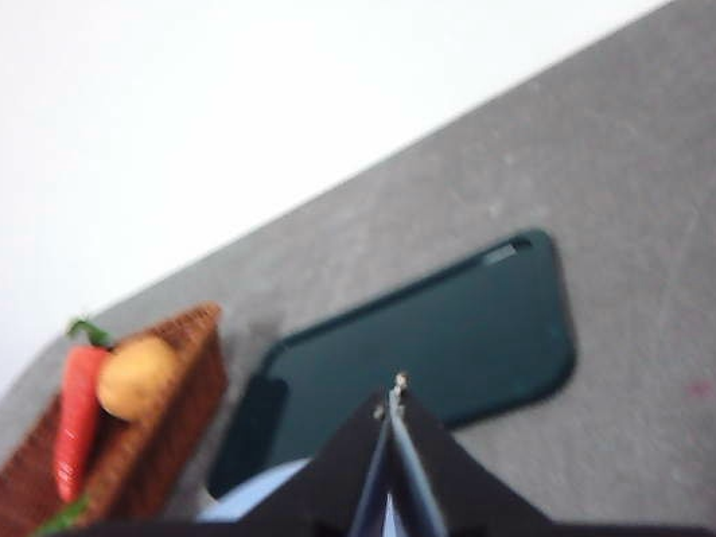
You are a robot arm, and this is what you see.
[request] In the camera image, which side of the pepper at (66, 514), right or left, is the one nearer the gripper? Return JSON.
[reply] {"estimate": "right"}
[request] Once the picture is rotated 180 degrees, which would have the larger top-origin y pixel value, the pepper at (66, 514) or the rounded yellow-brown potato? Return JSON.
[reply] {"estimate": "the rounded yellow-brown potato"}
